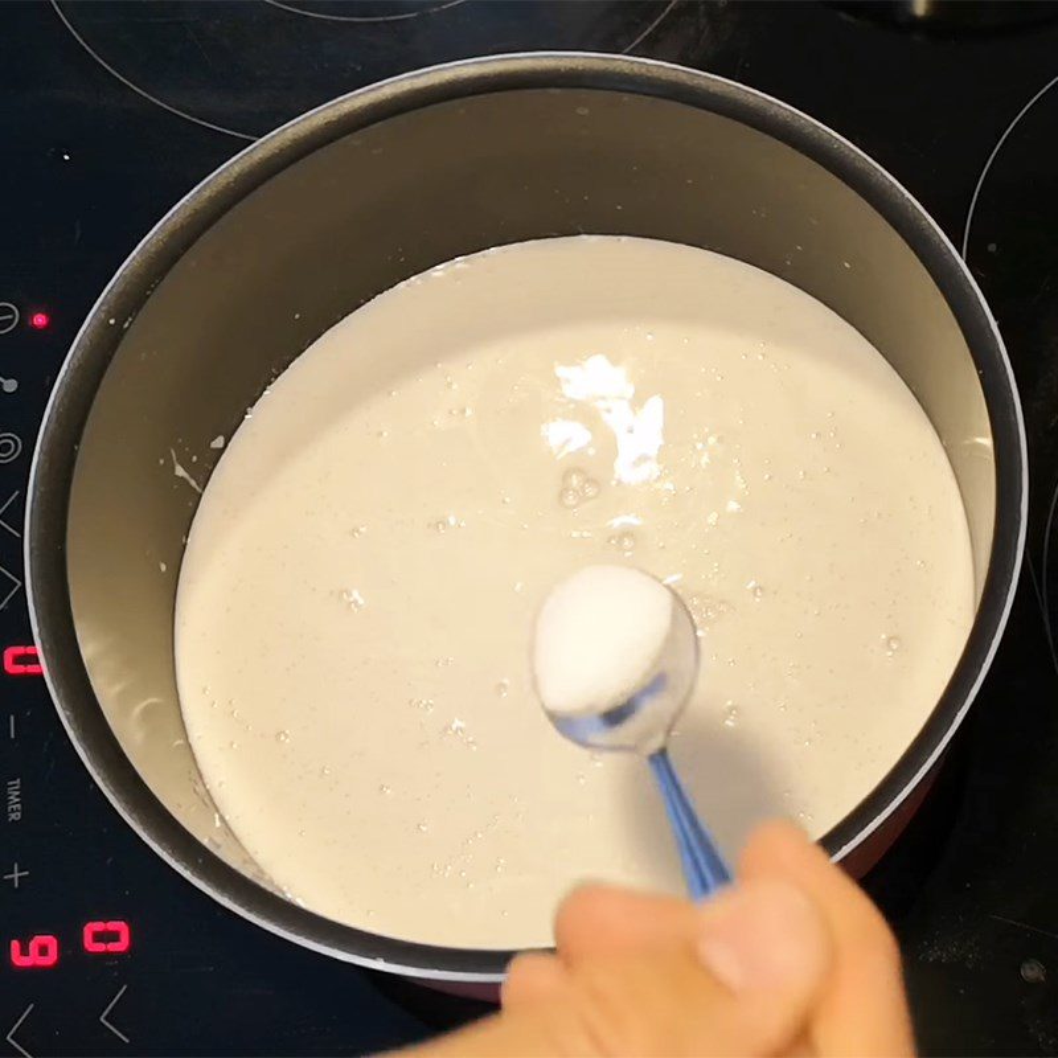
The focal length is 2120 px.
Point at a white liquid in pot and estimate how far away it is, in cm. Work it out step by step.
Position in the image: (513, 501)
Endpoints: (189, 733), (923, 422)
Size in the image = √((923 − 189)² + (733 − 422)²) = 797 px
True size ≈ 18.0 cm
Distance = focal length × true size / size in the image = 2120 × 18.0 / 797 = 47.9 cm
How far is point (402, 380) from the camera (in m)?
0.503
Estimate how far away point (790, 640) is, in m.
0.462
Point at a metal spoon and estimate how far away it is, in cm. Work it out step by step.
Position in the image: (651, 732)
Endpoints: (598, 568), (701, 898)
Size in the image = √((701 − 598)² + (898 − 568)²) = 346 px
True size ≈ 6.3 cm
Distance = focal length × true size / size in the image = 2120 × 6.3 / 346 = 38.6 cm
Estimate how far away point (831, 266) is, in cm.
47.3
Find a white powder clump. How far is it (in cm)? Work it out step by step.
Position in the image: (599, 638)
Endpoints: (546, 709), (647, 574)
Size in the image = √((647 − 546)² + (709 − 574)²) = 169 px
True size ≈ 3.0 cm
Distance = focal length × true size / size in the image = 2120 × 3.0 / 169 = 37.6 cm
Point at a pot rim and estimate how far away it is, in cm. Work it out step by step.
Position in the image: (366, 115)
Endpoints: (41, 639), (962, 258)
Size in the image = √((962 − 41)² + (639 − 258)²) = 997 px
True size ≈ 19.3 cm
Distance = focal length × true size / size in the image = 2120 × 19.3 / 997 = 41.0 cm
